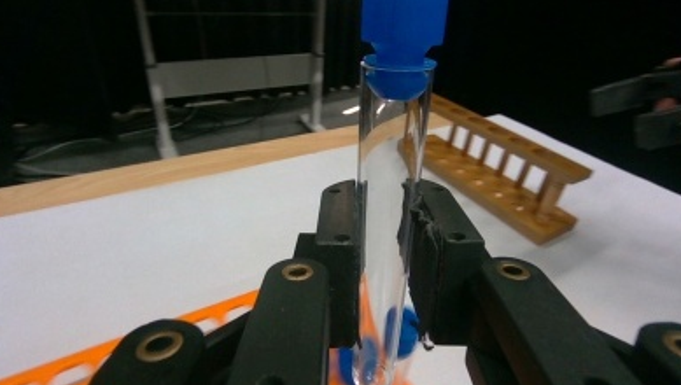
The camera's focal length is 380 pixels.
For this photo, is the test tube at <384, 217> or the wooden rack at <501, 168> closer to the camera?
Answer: The test tube
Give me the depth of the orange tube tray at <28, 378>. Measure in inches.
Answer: About 7.6 inches
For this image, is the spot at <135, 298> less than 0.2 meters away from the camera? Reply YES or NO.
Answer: NO
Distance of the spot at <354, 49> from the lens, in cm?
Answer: About 253.7 centimeters
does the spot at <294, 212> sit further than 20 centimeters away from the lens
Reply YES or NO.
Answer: YES
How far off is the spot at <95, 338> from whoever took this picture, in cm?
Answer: About 26.9 centimeters
